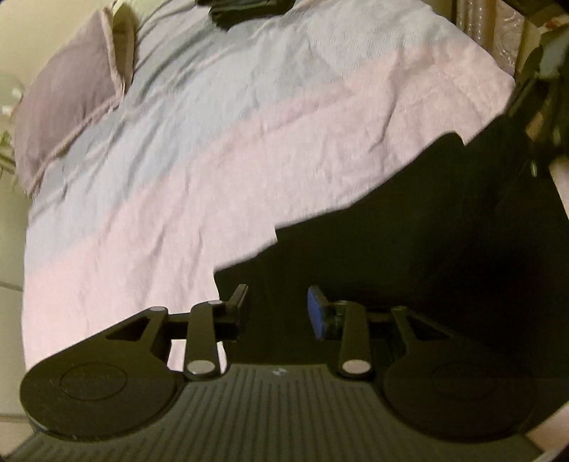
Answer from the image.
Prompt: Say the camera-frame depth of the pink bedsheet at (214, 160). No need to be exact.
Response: It's roughly 35 cm from the lens.

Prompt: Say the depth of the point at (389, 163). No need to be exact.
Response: It's roughly 25 cm from the lens.

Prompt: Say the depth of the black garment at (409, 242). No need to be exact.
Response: It's roughly 22 cm from the lens.

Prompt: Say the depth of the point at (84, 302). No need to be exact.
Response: It's roughly 42 cm from the lens.

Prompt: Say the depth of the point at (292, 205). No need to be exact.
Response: It's roughly 28 cm from the lens.

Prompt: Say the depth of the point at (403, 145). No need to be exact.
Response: It's roughly 25 cm from the lens.

